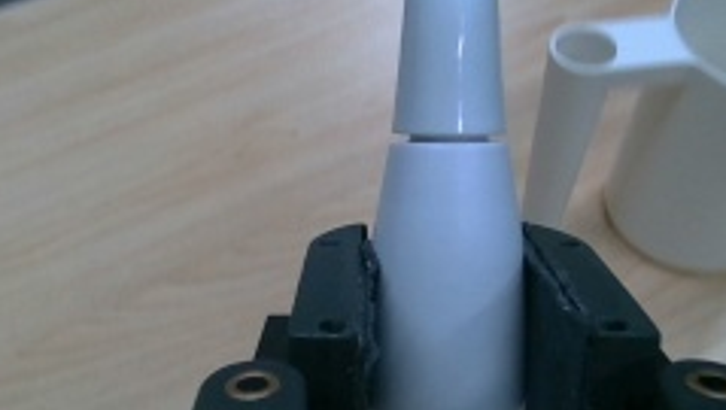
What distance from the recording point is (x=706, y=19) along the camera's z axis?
9.72 inches

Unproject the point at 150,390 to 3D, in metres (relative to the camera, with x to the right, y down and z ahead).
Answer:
(-0.081, 0.070, 0.247)

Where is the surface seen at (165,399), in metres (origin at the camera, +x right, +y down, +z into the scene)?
(-0.074, 0.073, 0.245)

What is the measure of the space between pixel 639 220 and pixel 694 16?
7.9 centimetres

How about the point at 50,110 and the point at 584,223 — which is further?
the point at 50,110

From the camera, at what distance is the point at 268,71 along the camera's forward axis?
1.181 ft

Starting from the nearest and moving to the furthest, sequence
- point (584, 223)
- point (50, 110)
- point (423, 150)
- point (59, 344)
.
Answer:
point (423, 150) < point (59, 344) < point (584, 223) < point (50, 110)

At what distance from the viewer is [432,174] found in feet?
0.305

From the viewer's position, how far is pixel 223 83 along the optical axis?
355mm

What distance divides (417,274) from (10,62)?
0.357 metres

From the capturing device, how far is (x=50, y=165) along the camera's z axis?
32.2 cm

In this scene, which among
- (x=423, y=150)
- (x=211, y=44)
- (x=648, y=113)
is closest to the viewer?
(x=423, y=150)

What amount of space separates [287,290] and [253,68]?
5.62 inches

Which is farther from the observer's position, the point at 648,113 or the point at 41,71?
the point at 41,71

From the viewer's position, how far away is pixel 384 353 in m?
0.095

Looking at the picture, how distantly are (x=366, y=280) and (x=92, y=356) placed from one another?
203 millimetres

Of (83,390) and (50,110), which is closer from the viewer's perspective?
(83,390)

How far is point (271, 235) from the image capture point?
0.292m

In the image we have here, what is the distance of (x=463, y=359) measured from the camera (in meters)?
0.091

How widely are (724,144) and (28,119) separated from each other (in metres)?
0.317

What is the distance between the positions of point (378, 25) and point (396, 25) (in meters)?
0.010

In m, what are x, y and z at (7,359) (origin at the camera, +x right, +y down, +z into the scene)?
(-0.140, 0.061, 0.257)

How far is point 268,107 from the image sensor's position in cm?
34.2
